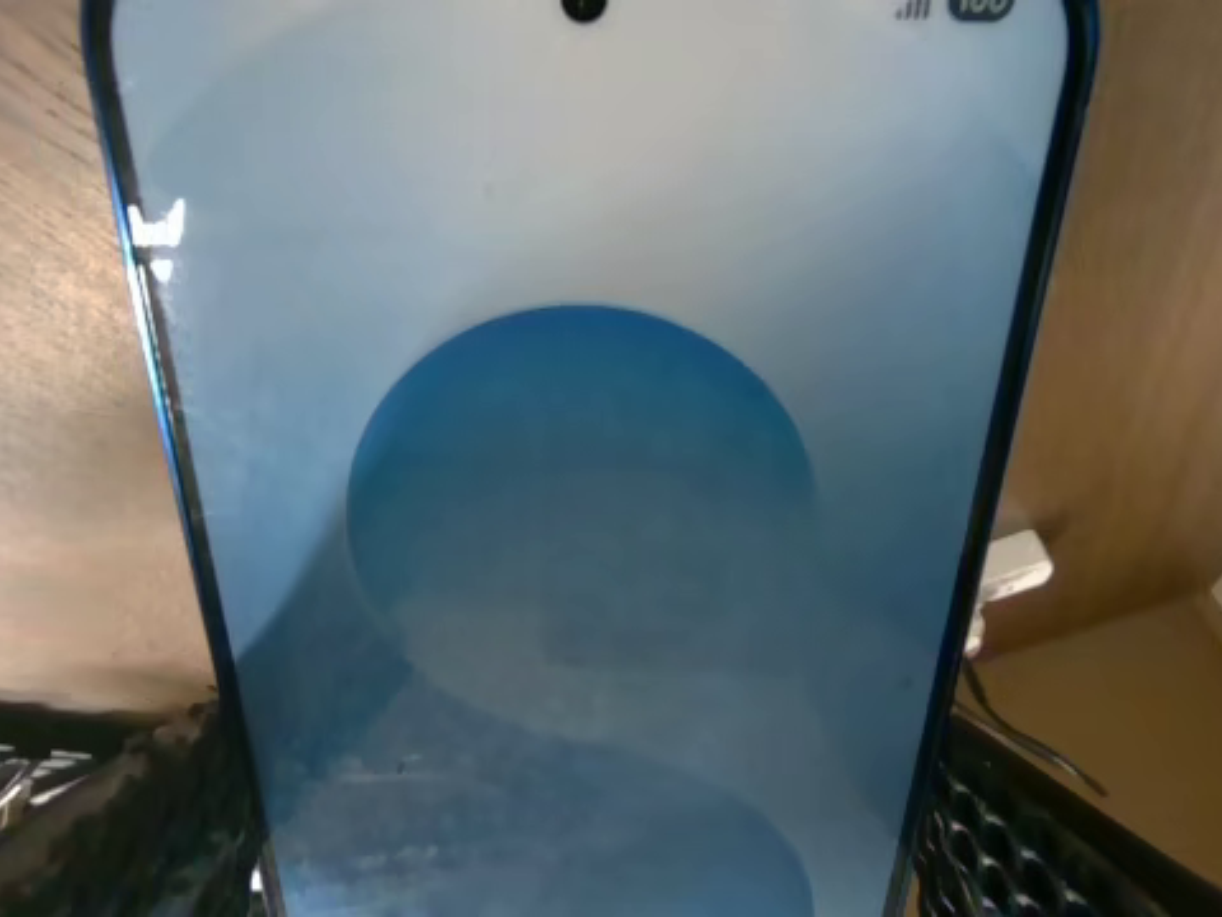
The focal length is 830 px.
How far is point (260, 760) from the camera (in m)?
0.089
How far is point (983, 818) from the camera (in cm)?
7.8
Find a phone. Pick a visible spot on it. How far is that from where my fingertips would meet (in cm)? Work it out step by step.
Where the fingertips would meet: pixel (594, 753), depth: about 9.5 cm
Phone: pixel (586, 258), depth: about 7.3 cm
Ahead = object depth - fingertip depth = 7.3 - 9.5 = -2.2 cm
Right of the fingertips: about 0.0 cm
Down from the fingertips: about -5.2 cm
Total distance = sqrt(ahead^2 + right^2 + down^2) = sqrt((-2.2)^2 + 0.0^2 + (-5.2)^2) = 5.6 cm
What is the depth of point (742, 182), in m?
0.070
